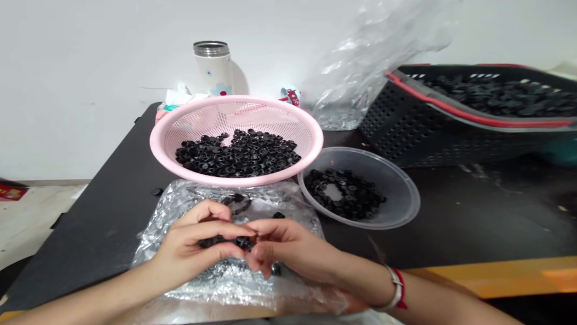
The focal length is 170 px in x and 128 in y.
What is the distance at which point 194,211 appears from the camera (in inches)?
6.85

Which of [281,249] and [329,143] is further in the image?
[329,143]

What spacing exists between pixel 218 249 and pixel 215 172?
15.0 centimetres

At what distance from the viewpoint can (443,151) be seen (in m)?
0.347

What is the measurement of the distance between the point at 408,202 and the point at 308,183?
0.466 feet

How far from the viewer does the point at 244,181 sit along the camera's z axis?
212mm

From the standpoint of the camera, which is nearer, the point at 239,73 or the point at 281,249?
the point at 281,249

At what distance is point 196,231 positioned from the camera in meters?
0.153

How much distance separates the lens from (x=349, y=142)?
454 millimetres

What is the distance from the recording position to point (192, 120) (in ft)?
1.211

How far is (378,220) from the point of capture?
273 millimetres

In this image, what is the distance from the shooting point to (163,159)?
21.4cm

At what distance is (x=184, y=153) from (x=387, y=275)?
1.168ft

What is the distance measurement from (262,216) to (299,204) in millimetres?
69

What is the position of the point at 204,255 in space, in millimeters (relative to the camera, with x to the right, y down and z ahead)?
(-80, 118, 151)

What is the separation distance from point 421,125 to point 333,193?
0.216 m

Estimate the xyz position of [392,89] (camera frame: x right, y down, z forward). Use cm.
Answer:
(20.3, -19.3, 36.7)

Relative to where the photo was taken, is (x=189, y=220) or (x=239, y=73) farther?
(x=239, y=73)

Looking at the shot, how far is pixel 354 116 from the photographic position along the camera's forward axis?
19.18 inches

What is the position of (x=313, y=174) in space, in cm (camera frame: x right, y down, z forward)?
(4.4, 3.1, 32.8)

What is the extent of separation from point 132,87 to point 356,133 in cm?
108.8
